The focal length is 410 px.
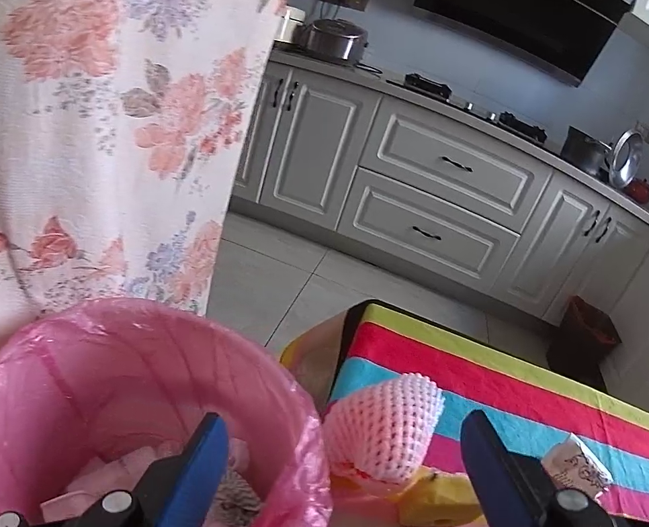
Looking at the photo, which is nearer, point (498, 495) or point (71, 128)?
point (498, 495)

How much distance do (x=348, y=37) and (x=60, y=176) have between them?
5.663ft

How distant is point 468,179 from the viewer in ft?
5.186

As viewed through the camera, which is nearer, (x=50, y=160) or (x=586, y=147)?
(x=50, y=160)

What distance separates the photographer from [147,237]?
0.421m

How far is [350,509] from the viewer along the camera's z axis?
0.910ft

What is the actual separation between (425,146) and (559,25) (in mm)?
934

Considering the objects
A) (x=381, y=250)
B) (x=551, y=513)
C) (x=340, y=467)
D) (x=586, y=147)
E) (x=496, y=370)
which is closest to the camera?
(x=551, y=513)

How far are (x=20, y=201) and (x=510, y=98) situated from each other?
6.934 feet

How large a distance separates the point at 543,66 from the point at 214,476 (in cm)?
221.5

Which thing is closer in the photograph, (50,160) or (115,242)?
(50,160)

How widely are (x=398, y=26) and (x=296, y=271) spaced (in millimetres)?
1344

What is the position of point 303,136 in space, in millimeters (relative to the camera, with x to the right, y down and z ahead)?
(-92, -538, 1698)

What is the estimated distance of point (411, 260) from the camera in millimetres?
1801

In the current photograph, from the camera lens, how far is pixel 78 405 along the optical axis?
1.000 feet

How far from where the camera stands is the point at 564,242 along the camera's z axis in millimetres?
1552

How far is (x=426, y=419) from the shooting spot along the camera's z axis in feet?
0.954

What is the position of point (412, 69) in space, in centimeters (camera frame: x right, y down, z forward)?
(43.2, -100.0, 191.9)

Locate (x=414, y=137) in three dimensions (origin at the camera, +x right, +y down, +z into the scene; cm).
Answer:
(34.9, -50.6, 157.6)

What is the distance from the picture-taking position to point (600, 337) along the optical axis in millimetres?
1408

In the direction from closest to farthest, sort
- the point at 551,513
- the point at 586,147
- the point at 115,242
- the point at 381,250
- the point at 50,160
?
the point at 551,513
the point at 50,160
the point at 115,242
the point at 586,147
the point at 381,250

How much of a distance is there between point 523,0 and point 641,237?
1.186 metres

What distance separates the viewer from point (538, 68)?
1.709 m
